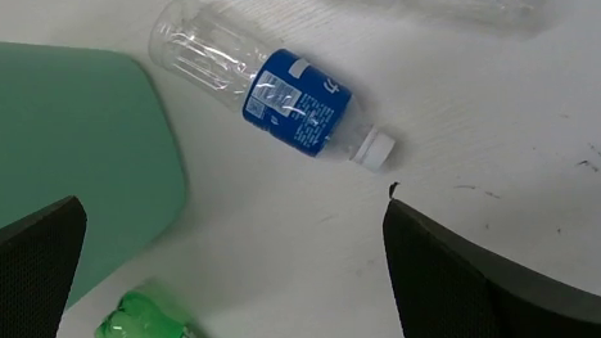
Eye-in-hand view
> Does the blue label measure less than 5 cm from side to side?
No.
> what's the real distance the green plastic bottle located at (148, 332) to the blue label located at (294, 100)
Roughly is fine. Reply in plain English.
It comes to 26 cm.
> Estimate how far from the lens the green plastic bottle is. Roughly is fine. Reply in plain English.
I'd estimate 47 cm.
